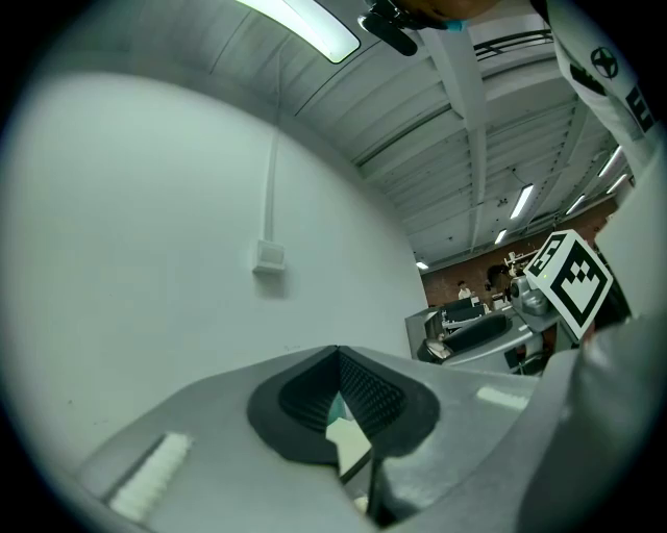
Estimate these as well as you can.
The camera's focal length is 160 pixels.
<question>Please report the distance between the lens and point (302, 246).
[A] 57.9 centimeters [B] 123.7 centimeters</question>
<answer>A</answer>
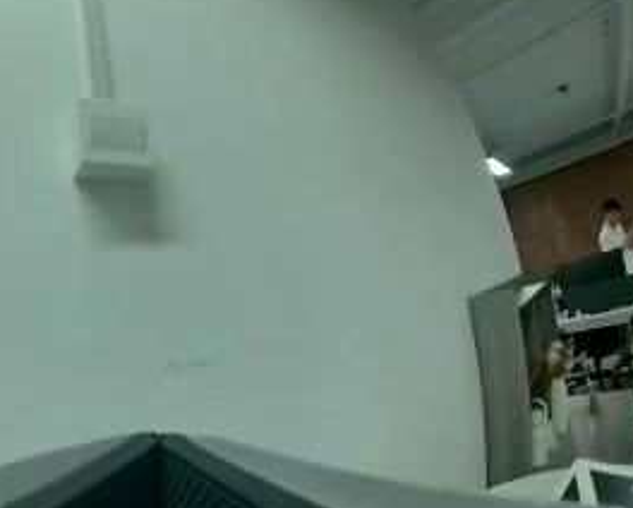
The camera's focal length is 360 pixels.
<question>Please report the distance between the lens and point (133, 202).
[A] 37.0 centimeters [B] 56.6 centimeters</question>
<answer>A</answer>
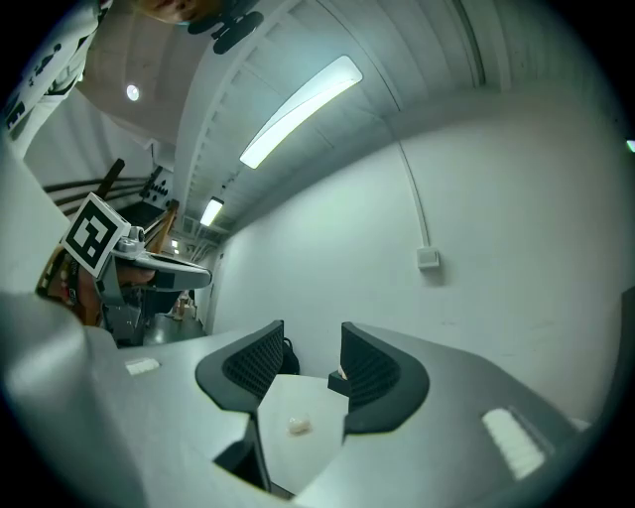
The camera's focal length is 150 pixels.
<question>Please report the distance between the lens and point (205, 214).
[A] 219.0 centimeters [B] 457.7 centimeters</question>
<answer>A</answer>
